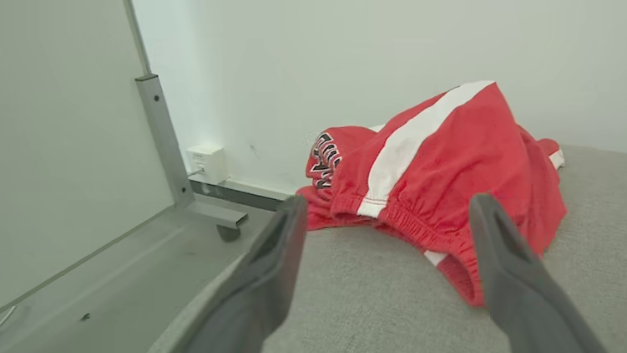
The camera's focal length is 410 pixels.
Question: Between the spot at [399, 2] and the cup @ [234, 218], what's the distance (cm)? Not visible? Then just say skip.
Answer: skip

Question: Can you see the garment? Yes or no?
Answer: yes

Question: Any idea how far the spot at [295, 129] is from the spot at [604, 190] (cm)?
Answer: ~69.8 cm

Question: Straight-line distance, the spot at [624, 148] to the spot at [609, 145] (cm)?
Answer: ~2.3 cm

